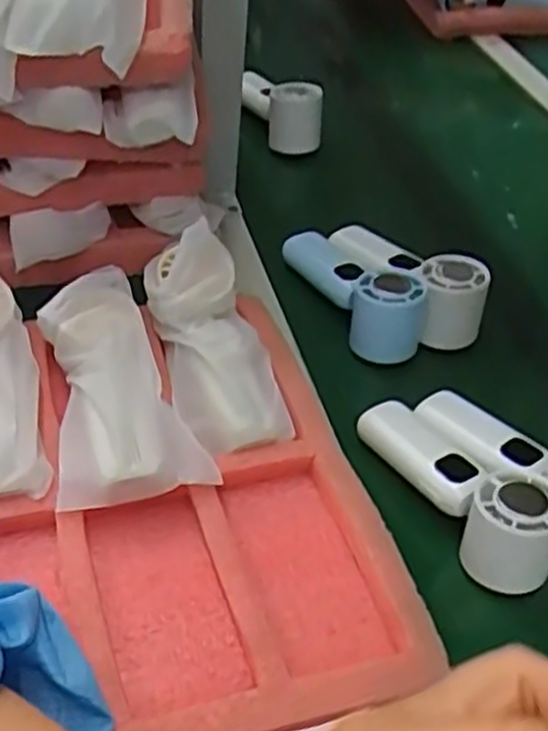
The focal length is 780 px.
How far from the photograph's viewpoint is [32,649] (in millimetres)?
341

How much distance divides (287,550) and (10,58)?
33.9 cm

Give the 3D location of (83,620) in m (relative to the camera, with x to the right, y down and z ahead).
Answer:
(-0.104, 0.140, 0.410)

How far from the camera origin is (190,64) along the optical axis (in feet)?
1.73

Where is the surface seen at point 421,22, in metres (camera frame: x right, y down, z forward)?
(0.191, -0.446, 1.092)

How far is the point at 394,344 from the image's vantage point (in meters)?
0.61

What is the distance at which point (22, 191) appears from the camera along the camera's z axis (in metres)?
0.60

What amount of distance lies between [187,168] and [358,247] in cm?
16.4

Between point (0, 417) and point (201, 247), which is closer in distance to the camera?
point (0, 417)

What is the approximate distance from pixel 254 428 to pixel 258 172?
444 mm

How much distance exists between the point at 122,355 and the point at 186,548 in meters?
0.13

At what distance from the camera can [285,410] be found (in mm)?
511

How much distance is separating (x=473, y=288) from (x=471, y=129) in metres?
0.56

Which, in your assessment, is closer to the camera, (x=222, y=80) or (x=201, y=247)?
(x=201, y=247)

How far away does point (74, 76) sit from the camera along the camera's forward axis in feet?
1.66

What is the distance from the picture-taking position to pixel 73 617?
41.1cm

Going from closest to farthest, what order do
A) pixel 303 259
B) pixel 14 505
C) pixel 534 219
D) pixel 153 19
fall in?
1. pixel 14 505
2. pixel 153 19
3. pixel 303 259
4. pixel 534 219

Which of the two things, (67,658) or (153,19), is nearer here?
(67,658)

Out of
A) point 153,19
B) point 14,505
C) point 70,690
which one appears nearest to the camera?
point 70,690

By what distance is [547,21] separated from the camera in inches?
43.91

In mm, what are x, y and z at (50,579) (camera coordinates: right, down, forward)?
(-129, 123, 432)

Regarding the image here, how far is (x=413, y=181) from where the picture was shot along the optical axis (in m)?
1.15

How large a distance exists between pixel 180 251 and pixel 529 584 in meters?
0.31
